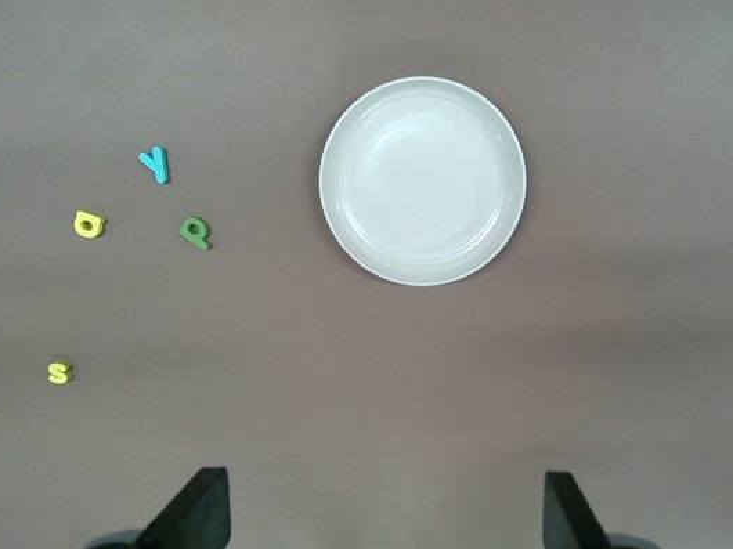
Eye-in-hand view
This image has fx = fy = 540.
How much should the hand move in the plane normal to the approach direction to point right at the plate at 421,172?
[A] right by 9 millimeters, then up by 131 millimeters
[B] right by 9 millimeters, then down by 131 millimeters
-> A
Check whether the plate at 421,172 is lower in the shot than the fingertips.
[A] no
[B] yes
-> A
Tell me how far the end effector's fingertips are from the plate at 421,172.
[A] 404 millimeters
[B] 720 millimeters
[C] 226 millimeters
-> A
